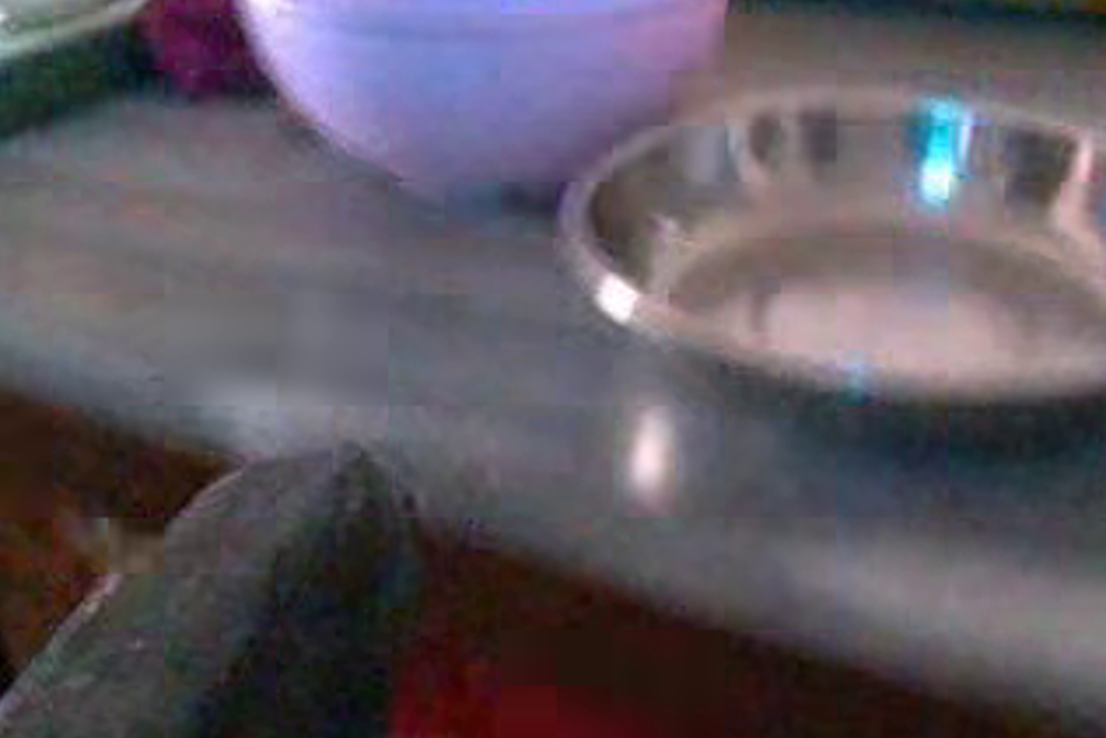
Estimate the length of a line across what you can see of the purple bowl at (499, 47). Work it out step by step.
Physical size ≈ 12.1 cm
Edges: (257, 47), (712, 47)
Apparent size = 712 - 257 = 455 px
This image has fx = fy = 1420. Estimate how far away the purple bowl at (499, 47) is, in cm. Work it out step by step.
Distance = focal length * physical size / apparent size = 1420 * 12.1 / 455 = 37.8 cm
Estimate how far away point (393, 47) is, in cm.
35.2
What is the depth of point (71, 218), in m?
0.39
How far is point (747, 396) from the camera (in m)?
0.32
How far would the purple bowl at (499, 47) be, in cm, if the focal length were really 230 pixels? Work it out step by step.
Distance = focal length * physical size / apparent size = 230 * 12.1 / 455 = 6.1 cm
